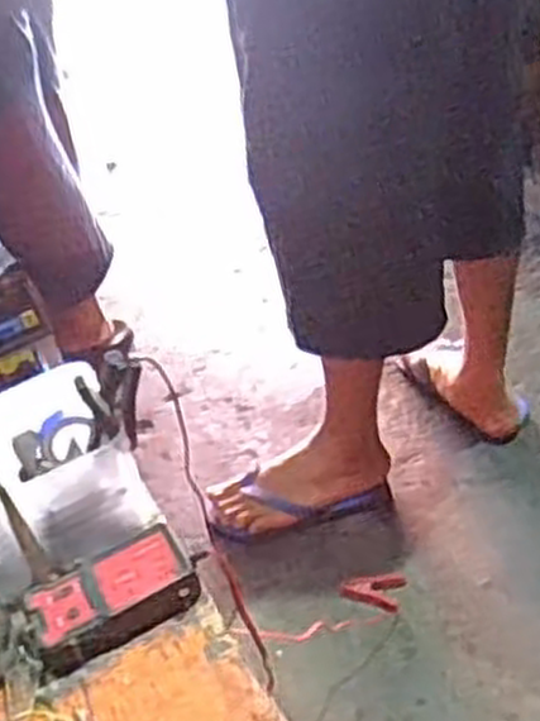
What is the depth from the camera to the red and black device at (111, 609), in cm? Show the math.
Opposite edges: (30, 647), (191, 562)
Actual span across the view ≈ 12.2 cm
Span in the image = sqrt((191 - 30)^2 + (647 - 562)^2) = 182 px
Focal length ≈ 990 px
Distance = focal length * actual span / span in the image = 990 * 12.2 / 182 = 66.4 cm
